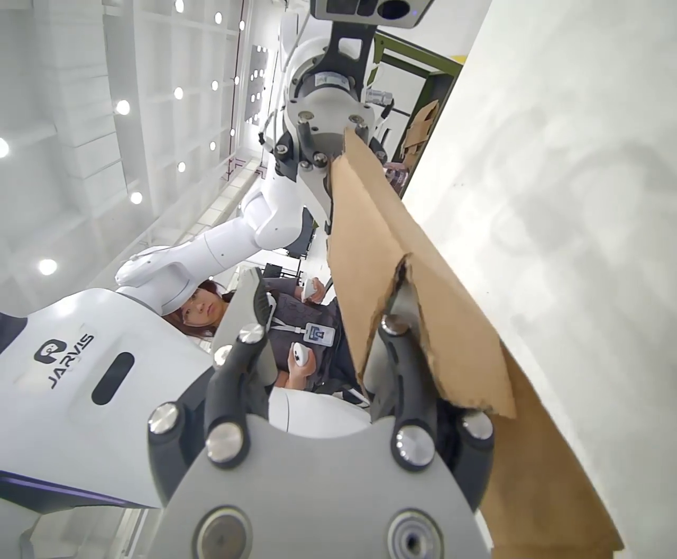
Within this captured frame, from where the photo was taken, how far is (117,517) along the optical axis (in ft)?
10.43

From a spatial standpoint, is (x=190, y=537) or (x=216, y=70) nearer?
(x=190, y=537)

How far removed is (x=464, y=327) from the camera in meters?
0.08

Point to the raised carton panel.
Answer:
(370, 254)

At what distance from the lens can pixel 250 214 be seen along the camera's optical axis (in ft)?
1.53

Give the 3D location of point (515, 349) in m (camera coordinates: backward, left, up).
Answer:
(-0.260, -0.204, -0.084)

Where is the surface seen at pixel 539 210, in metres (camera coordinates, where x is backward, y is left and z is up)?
(-0.263, -0.235, 0.067)

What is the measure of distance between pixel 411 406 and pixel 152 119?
6101mm

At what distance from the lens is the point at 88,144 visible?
144.08 inches

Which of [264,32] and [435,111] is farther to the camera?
[264,32]

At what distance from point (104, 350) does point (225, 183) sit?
24.924 feet

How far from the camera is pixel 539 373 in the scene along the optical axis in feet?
0.75

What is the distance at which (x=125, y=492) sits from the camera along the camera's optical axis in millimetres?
292

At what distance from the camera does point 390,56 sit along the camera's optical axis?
2.881 feet

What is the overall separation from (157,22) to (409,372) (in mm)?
6126

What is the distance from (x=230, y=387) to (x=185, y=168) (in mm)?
6999

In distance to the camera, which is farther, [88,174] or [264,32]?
[264,32]

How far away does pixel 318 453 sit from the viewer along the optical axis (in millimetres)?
57
